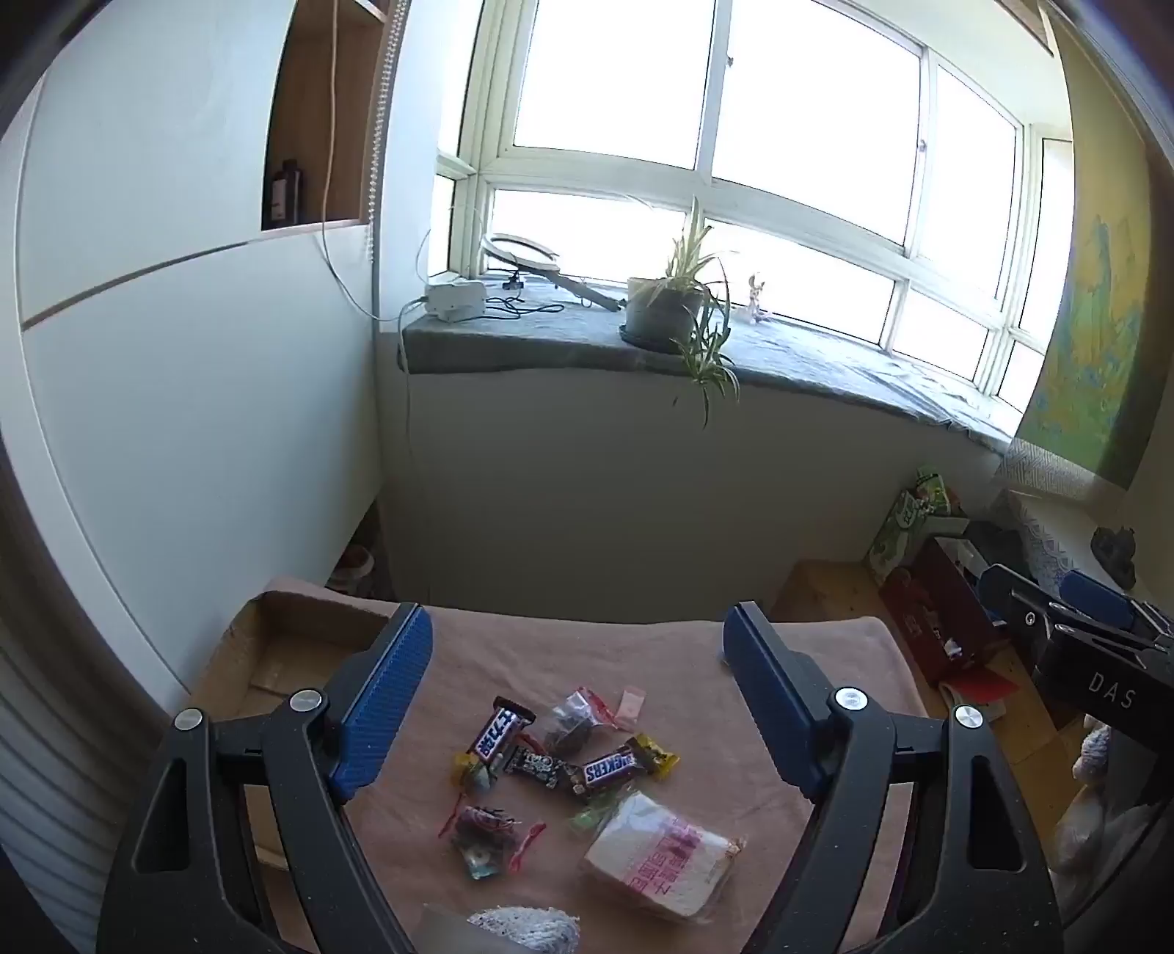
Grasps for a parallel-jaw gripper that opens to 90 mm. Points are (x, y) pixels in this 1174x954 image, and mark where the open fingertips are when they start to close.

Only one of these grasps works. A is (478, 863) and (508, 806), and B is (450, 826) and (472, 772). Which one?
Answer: A

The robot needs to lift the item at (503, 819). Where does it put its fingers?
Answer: [[481, 862], [504, 806]]

